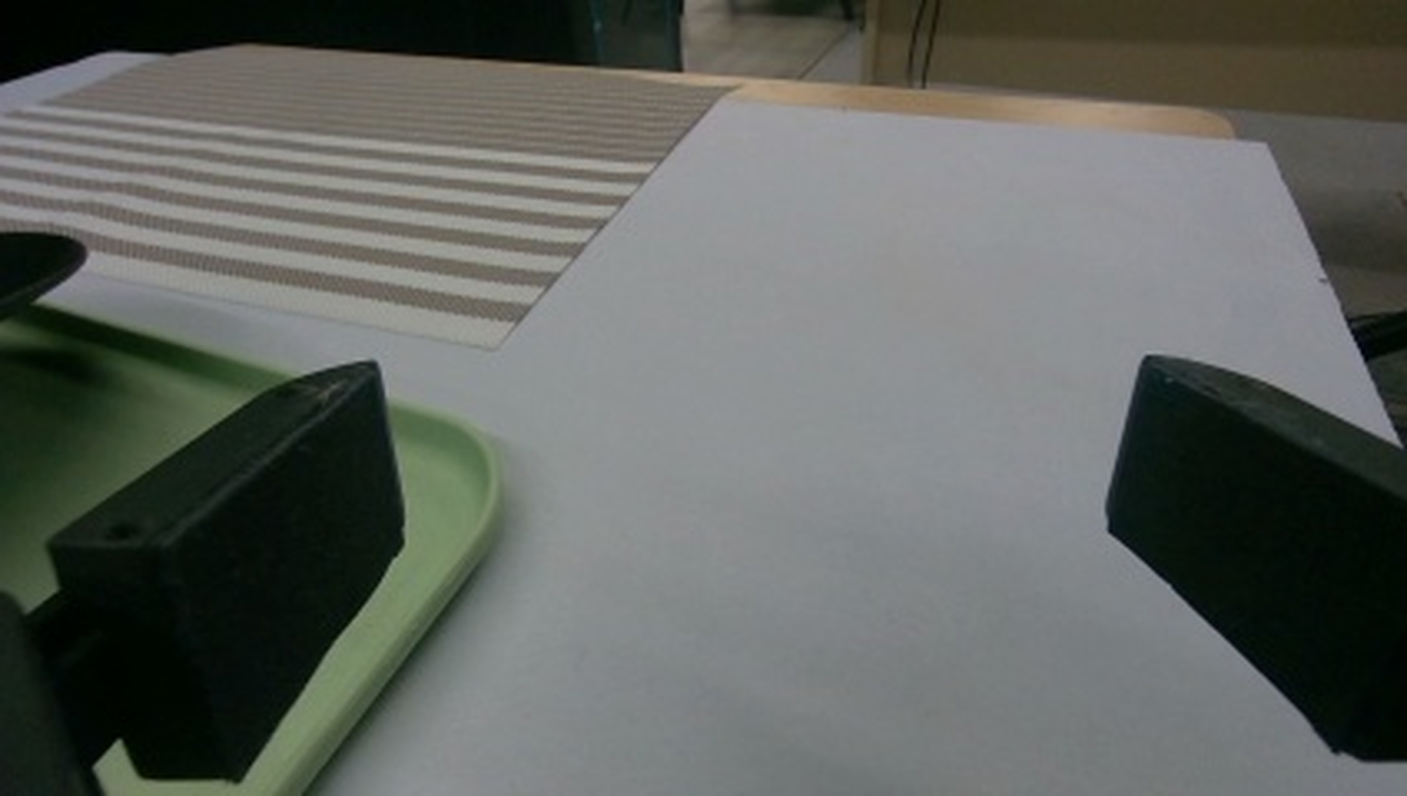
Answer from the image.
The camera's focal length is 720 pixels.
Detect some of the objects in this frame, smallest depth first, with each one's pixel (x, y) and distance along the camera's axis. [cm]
1. green tray: [87, 406], 23.1 cm
2. striped placemat: [403, 194], 34.3 cm

